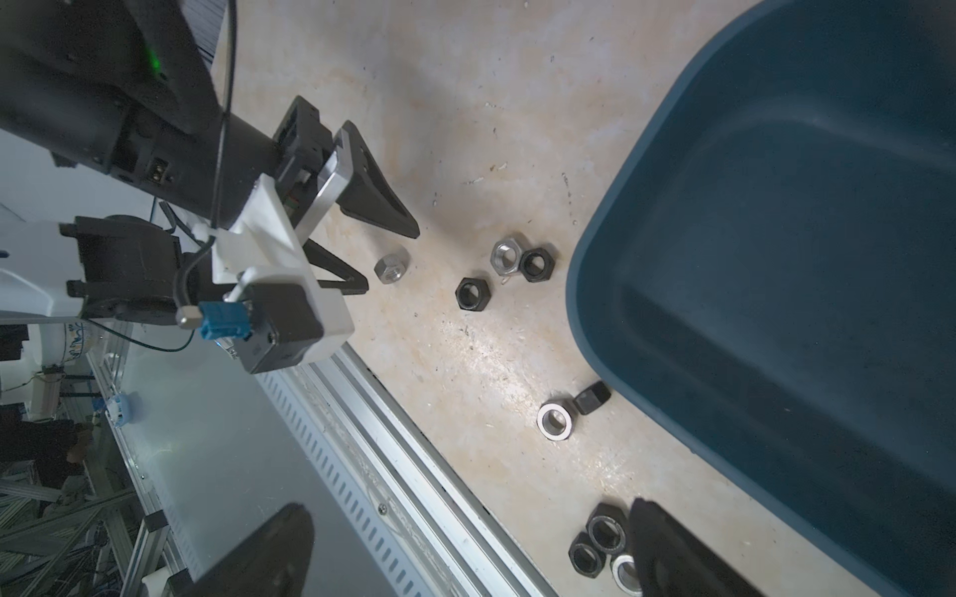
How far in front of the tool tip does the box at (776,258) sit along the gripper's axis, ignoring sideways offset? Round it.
Moving straight along its axis, the tool tip reaches the level of the box at (776,258) after 11 centimetres.
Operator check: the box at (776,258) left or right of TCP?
In this image, the box at (776,258) sits on the gripper's right.
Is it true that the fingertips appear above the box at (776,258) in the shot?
No.
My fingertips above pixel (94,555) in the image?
Yes.
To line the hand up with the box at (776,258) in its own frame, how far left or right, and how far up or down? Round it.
To center the box at (776,258) on the tool axis, the gripper moves 16 centimetres right and 4 centimetres up.
